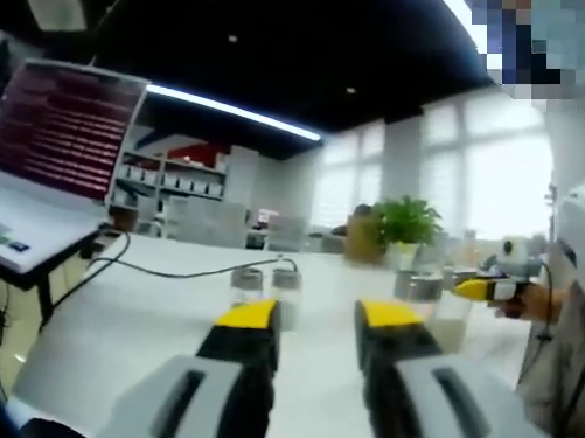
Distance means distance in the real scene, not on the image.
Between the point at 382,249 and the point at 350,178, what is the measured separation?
296.1cm

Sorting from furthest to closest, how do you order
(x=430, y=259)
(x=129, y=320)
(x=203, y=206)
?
(x=203, y=206) → (x=430, y=259) → (x=129, y=320)

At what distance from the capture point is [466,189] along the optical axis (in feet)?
7.20

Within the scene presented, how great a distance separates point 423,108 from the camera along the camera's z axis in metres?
2.73

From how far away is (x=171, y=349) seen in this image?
0.23m

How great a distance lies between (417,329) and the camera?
0.223 ft

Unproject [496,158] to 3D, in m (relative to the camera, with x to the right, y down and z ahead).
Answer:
(2.163, -0.595, 1.848)

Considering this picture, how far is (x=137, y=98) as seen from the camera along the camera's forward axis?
1.039ft

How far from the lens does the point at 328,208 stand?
172.40 inches

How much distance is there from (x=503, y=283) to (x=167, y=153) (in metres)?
5.66

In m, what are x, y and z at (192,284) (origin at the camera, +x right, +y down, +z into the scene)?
(-0.224, 0.147, 0.495)

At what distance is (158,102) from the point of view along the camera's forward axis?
4.06 m

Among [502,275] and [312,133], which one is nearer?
[502,275]

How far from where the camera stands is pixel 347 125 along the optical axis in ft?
13.57

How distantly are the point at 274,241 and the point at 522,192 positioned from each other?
2.92 metres

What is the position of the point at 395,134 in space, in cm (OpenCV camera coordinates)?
(150.0, -122.2, 318.6)

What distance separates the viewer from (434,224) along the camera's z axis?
1062mm

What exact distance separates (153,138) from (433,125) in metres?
5.42

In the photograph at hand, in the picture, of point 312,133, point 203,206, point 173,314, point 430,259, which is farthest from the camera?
point 312,133

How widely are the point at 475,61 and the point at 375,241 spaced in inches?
100.71

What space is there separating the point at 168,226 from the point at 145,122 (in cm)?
385.0
